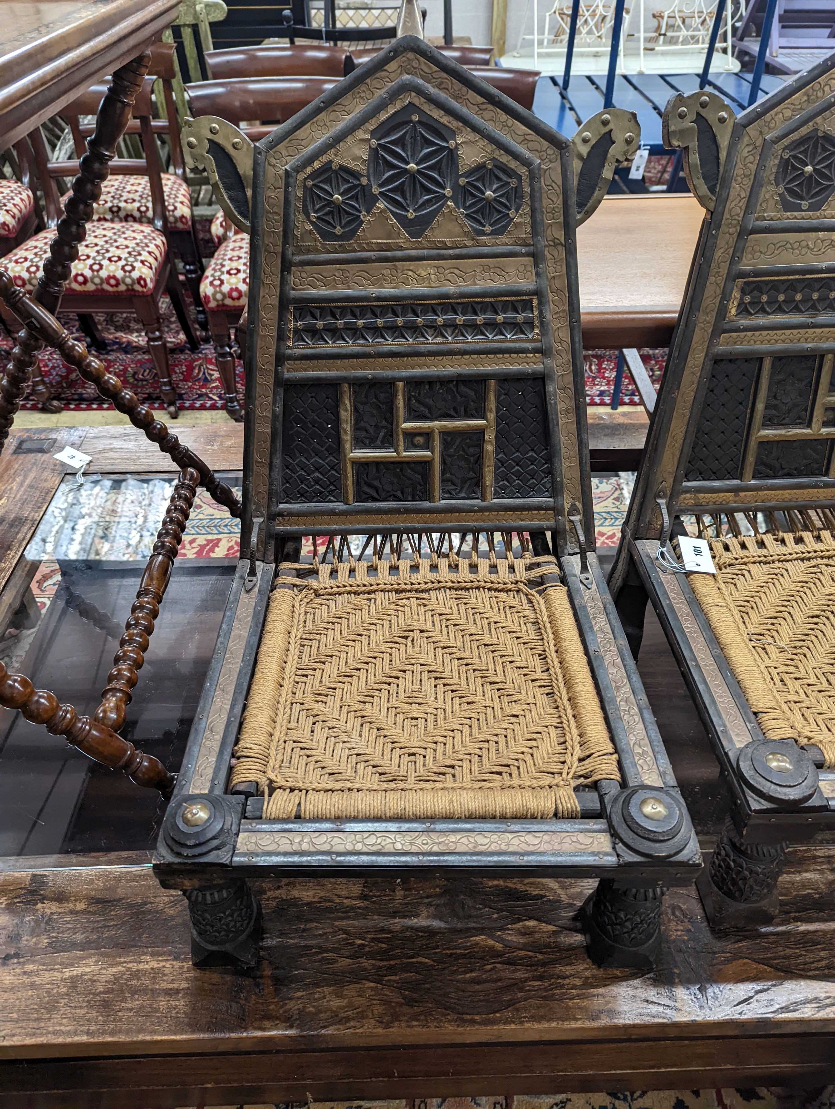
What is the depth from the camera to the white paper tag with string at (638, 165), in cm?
271.3
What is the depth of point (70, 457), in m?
2.084
